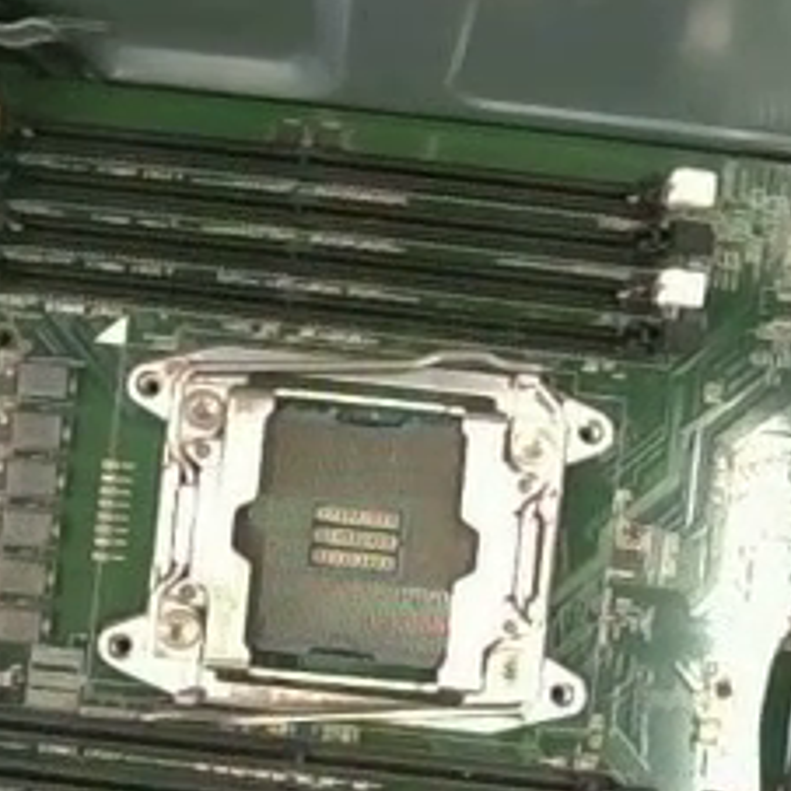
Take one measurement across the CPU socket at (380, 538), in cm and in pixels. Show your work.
Actual size ≈ 8.4 cm
Edge pixels: (158, 515), (551, 557)
Size in the image = √((551 − 158)² + (557 − 515)²) = 395 px
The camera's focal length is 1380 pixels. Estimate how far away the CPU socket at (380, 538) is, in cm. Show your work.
Depth = focal length × actual size ÷ size in the image = 1380 × 8.4 ÷ 395 = 29.3 cm
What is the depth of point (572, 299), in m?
0.29
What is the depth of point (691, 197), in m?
0.28
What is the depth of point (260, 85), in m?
0.29
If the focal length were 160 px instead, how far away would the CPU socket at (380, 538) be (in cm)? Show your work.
Depth = focal length × actual size ÷ size in the image = 160 × 8.4 ÷ 395 = 3.4 cm
